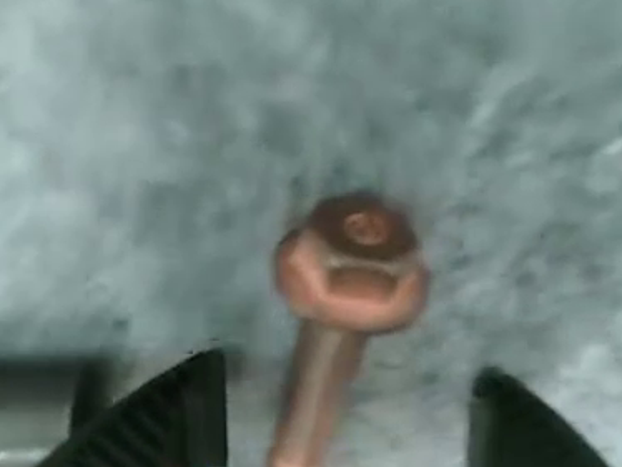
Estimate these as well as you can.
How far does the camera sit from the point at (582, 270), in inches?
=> 4.3
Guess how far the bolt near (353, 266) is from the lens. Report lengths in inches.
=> 3.7
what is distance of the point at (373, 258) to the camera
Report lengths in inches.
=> 3.7
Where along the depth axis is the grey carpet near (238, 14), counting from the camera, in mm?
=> 90
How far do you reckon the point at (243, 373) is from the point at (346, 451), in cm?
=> 2.5
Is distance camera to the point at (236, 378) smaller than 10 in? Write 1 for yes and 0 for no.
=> 1
